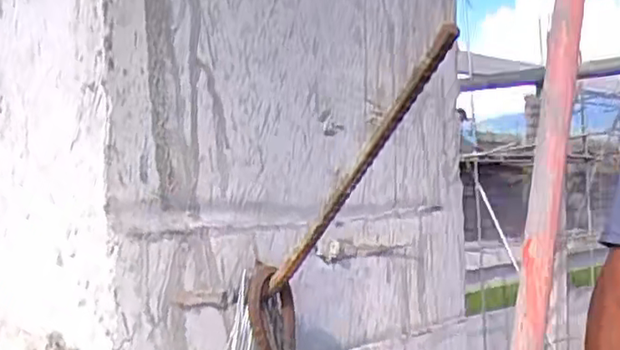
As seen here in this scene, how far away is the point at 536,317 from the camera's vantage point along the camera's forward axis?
51.0cm

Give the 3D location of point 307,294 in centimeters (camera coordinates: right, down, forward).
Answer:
(-0.2, 9.7, 51.9)

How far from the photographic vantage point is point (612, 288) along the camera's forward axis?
104.9 cm

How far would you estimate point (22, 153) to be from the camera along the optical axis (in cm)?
50.2

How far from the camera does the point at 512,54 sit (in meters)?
1.817

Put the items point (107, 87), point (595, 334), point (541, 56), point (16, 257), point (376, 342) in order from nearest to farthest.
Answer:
point (107, 87) < point (16, 257) < point (376, 342) < point (595, 334) < point (541, 56)

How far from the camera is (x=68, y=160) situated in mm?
452

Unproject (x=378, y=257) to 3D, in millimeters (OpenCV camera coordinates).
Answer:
(62, 75, 579)

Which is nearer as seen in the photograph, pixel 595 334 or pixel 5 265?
pixel 5 265

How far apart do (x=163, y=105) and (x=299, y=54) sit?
0.125m

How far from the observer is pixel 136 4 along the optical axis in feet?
1.382

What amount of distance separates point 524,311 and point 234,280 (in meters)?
0.232

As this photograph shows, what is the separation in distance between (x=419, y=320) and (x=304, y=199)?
0.626 feet

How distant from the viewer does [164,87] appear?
1.427 feet

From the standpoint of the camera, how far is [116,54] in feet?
1.363

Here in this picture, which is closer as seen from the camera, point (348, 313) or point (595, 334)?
point (348, 313)

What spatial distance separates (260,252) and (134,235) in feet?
0.321

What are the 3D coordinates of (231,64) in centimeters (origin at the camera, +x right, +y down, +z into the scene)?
(-5.7, -8.1, 46.4)

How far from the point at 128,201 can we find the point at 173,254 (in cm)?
4.8

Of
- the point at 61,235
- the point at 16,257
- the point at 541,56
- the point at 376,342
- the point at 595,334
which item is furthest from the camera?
the point at 541,56

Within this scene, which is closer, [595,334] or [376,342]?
[376,342]

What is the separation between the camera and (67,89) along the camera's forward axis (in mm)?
451

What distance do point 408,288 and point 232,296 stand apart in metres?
0.210
